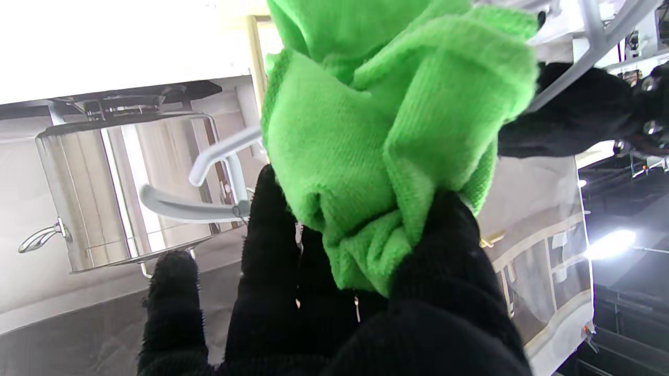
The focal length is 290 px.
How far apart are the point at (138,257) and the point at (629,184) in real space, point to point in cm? 595.4 cm
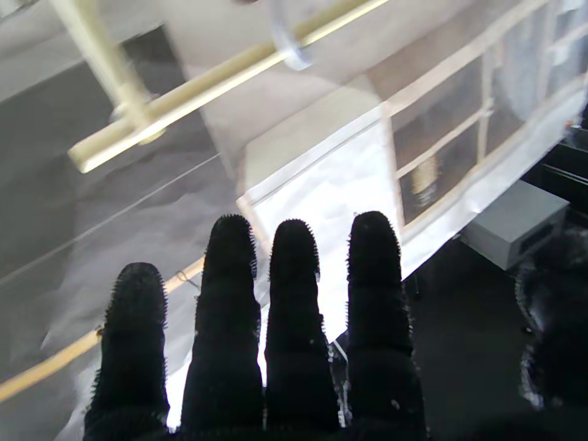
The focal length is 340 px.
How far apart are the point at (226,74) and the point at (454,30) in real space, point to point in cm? 61.3 cm
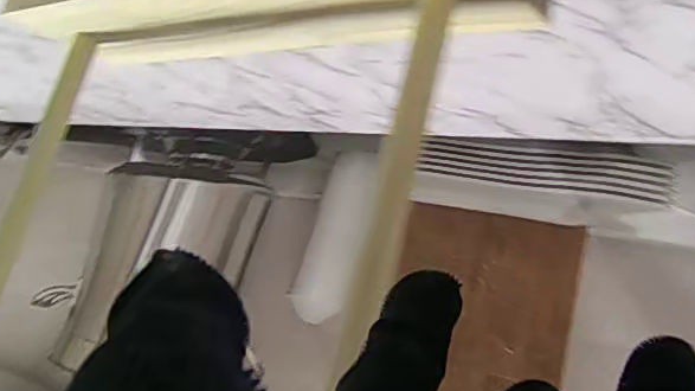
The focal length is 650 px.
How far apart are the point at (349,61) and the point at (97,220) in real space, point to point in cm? 52.2 cm
